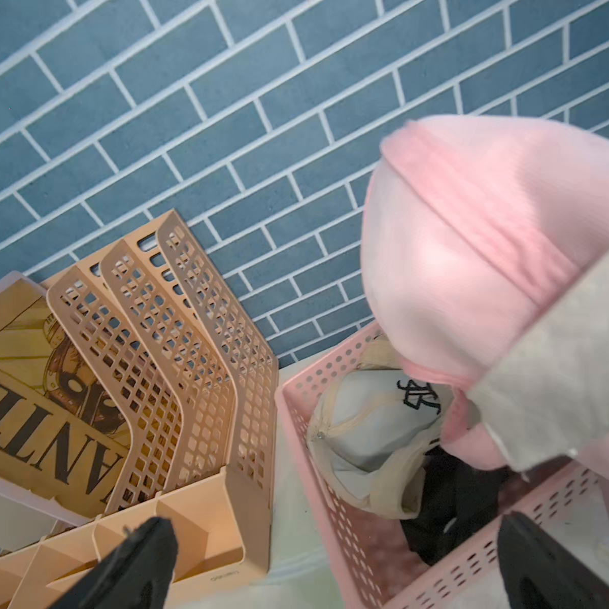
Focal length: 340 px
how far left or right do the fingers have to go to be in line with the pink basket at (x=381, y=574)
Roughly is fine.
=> Looks like 4 centimeters right.
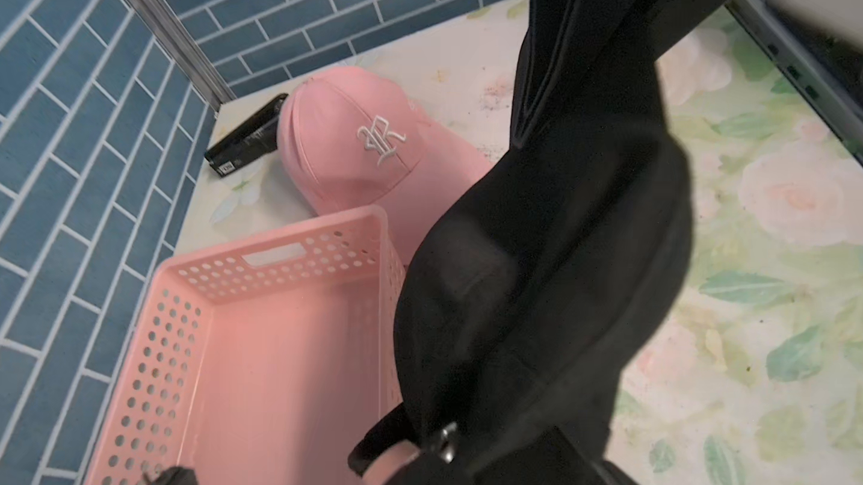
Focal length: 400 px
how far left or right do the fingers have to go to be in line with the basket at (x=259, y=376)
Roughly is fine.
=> Looks like 13 centimeters left.
